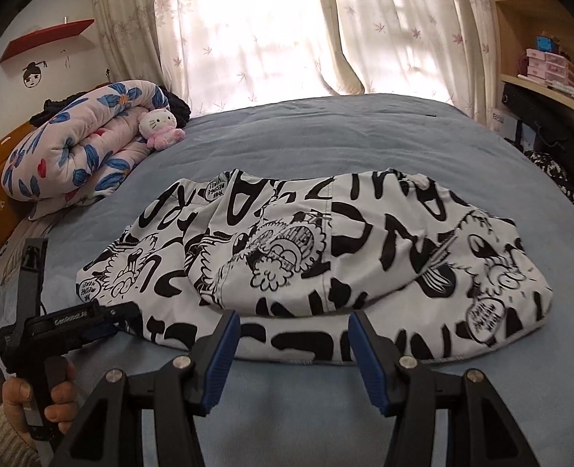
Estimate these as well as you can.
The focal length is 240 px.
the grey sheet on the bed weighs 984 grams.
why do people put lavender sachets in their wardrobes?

they make clothes smell nice and help keep moths away.

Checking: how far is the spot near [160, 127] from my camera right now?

81.6 centimeters.

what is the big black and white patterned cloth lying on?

a bed with a grey sheet

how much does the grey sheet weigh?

984 grams

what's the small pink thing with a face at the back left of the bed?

it's a pink plush toy.

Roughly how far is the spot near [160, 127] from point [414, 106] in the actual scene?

101.6 centimeters.

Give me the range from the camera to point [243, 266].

21.0 centimeters.

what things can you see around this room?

there's a bed, a patterned cloth, a folded quilt, a plush toy, curtains, shelves and black gripper parts.

